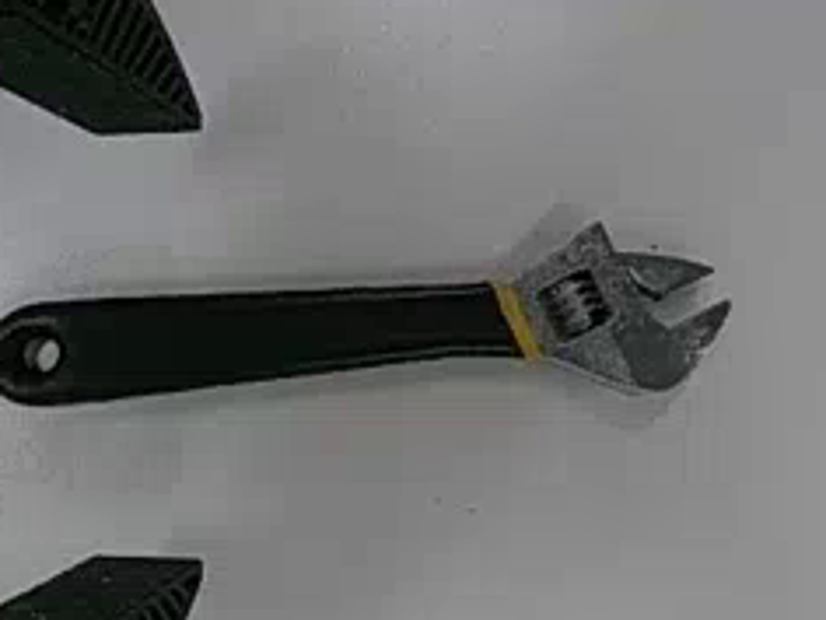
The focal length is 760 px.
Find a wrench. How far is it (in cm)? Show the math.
Position in the image: (96, 352)
Opposite edges: (0, 323), (728, 305)
Apparent size = sqrt((728 - 0)^2 + (323 - 305)^2) = 728 px
True size: about 19.0 cm
Depth = focal length * true size / apparent size = 760 * 19.0 / 728 = 19.8 cm
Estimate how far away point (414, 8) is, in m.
0.219
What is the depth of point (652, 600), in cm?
21.5
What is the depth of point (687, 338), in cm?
21.2
